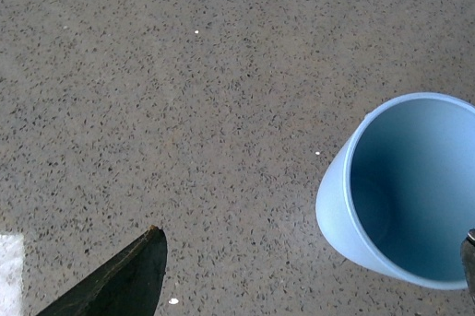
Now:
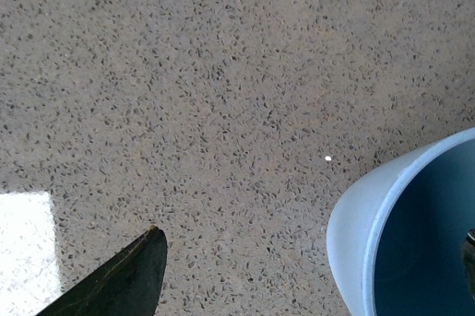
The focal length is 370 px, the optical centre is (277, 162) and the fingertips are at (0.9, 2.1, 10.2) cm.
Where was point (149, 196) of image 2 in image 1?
[177, 172]
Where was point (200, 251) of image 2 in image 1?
[214, 219]
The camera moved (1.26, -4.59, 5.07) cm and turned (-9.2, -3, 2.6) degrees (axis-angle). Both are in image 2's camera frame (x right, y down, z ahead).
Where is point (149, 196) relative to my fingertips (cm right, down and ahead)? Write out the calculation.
Same point in image 1: (177, 172)
Lens distortion: small
Without the rotation = (177, 172) rotated by (9.2, 3, -2.6) degrees = (196, 117)
Parallax in y = 117 − 196 = -79 px
Pixels from centre = 117 − 162 = -45 px
Depth = (focal length × move down − pixels from centre × move ahead) ÷ parallax = (370 × (-4.59) − (-45) × 5.07) ÷ (-79) = (-1698.3 − (-228.15)) ÷ (-79) = -1470.15 ÷ (-79) = 18.6 cm
Right of the camera = (x − centre x) × depth ÷ focal length = (149 − 277) × 18.6 ÷ 370 = -6.4 cm
Down from the camera = (y − centre y) × depth ÷ focal length = (196 − 162) × 18.6 ÷ 370 = 1.7 cm
Offset = (right, down, depth) − fingertips = (-6.4, 1.7, 18.6) − (0.9, 2.1, 10.2) = (-7.3, -0.4, 8.4) cm
Between the fingers? no
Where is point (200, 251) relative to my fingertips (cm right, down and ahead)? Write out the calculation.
Same point in image 1: (214, 219)
Lens distortion: small
Without the rotation = (214, 219) rotated by (9.2, 3, -2.6) degrees = (236, 161)
Parallax in y = 161 − 251 = -90 px
Pixels from centre = 161 − 162 = -1 px
Depth = (focal length × move down − pixels from centre × move ahead) ÷ parallax = (370 × (-4.59) − (-1) × 5.07) ÷ (-90) = (-1698.3 − (-5.07)) ÷ (-90) = -1693.23 ÷ (-90) = 18.8 cm
Right of the camera = (x − centre x) × depth ÷ focal length = (200 − 277) × 18.8 ÷ 370 = -3.9 cm
Down from the camera = (y − centre y) × depth ÷ focal length = (251 − 162) × 18.8 ÷ 370 = 4.5 cm
Offset = (right, down, depth) − fingertips = (-3.9, 4.5, 18.8) − (0.9, 2.1, 10.2) = (-4.8, 2.4, 8.6) cm
Between the fingers? no
